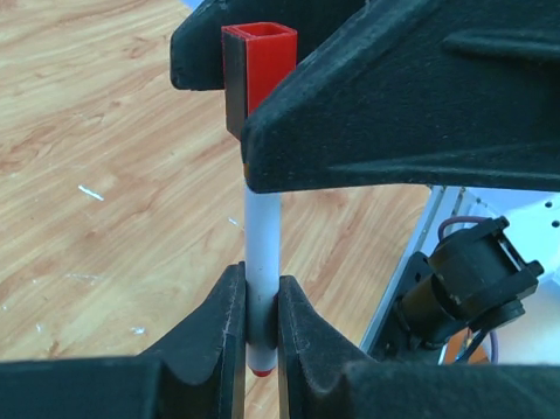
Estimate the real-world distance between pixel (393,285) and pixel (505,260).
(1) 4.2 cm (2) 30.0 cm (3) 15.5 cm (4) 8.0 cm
(3)
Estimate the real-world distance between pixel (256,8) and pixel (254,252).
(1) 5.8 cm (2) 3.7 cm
(1)
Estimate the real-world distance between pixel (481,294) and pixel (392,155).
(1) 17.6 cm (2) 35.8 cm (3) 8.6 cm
(2)
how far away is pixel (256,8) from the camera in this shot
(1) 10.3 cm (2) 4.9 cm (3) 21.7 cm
(1)
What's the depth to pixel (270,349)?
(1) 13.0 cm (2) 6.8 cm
(1)
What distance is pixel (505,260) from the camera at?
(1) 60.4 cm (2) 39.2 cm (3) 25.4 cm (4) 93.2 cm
(2)
